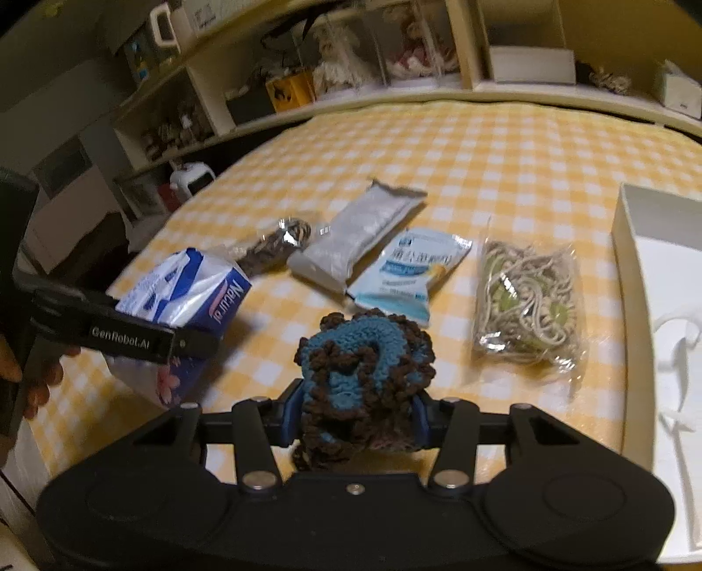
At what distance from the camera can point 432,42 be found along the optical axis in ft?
1.48

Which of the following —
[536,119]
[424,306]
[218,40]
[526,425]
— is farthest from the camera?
[218,40]

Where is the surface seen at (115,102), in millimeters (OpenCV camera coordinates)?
(-1559, -1300, 1345)

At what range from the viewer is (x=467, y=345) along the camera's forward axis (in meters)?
0.21

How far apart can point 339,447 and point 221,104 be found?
38.33 inches

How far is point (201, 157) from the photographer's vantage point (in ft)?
2.92

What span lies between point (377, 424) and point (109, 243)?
31.54 inches

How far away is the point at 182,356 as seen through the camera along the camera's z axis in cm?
18.3

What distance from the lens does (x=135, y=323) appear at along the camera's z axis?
0.13 meters

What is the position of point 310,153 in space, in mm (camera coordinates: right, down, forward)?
(-73, -232, 463)

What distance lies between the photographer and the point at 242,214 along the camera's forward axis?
15.41 inches

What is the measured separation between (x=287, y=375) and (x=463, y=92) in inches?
21.05

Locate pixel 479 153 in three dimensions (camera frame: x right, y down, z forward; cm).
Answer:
(14.8, -18.5, 35.0)

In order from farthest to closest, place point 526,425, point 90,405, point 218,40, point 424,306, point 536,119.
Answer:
point 218,40 > point 536,119 > point 90,405 > point 424,306 > point 526,425

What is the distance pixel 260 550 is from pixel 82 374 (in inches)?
15.96

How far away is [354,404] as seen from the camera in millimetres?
111

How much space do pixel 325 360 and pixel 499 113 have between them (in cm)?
47.6

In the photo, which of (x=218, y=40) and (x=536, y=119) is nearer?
(x=536, y=119)

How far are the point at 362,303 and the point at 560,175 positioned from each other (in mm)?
265

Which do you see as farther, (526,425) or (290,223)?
(290,223)

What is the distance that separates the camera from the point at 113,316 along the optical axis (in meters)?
0.12

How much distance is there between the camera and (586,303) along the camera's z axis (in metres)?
0.20

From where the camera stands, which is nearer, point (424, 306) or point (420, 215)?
point (424, 306)
